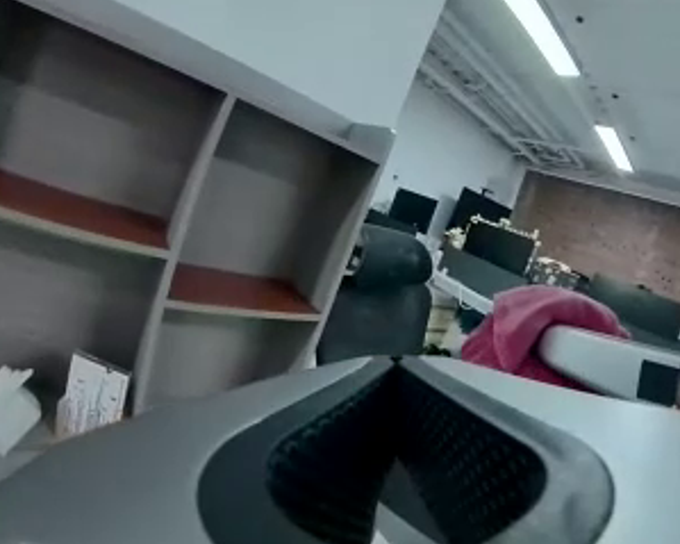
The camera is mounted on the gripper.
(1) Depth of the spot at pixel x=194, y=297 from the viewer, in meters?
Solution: Somewhere near 0.491 meters.
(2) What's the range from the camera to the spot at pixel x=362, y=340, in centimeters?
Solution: Estimated at 96.6 centimeters.
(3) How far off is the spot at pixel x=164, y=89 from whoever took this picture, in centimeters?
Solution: It's roughly 43.8 centimeters from the lens.
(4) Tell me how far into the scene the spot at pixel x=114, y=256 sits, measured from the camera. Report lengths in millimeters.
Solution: I'd estimate 504 millimeters.
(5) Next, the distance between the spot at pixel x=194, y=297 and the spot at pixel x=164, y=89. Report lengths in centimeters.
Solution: Roughly 29.9 centimeters in a straight line.
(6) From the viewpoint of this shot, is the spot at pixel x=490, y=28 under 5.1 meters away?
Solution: Yes.
